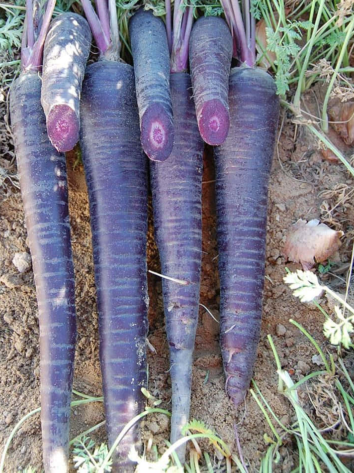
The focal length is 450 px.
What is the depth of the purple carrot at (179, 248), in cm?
32.6
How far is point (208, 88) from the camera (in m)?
0.310
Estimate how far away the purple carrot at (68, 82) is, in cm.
29.6
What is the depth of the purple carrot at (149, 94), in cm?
30.2
